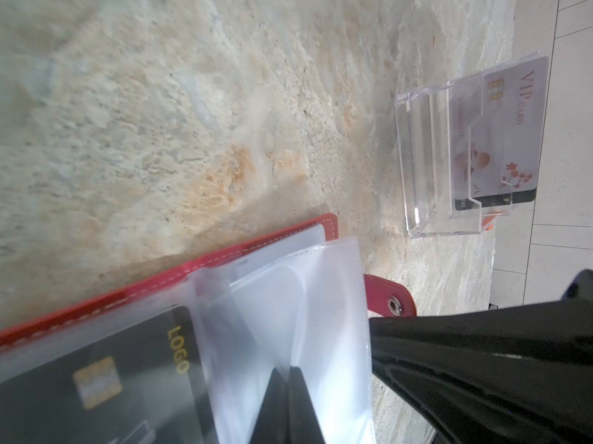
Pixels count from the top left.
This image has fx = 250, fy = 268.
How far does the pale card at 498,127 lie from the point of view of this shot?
The pale card at 498,127 sits about 19.4 centimetres away.
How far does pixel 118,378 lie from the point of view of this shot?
Pixel 118,378 sits about 6.9 centimetres away.
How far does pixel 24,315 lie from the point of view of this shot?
Pixel 24,315 sits about 5.8 centimetres away.
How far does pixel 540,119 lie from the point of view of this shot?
Pixel 540,119 sits about 18.7 centimetres away.
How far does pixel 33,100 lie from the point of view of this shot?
Pixel 33,100 sits about 5.9 centimetres away.
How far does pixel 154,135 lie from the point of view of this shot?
Pixel 154,135 sits about 7.8 centimetres away.
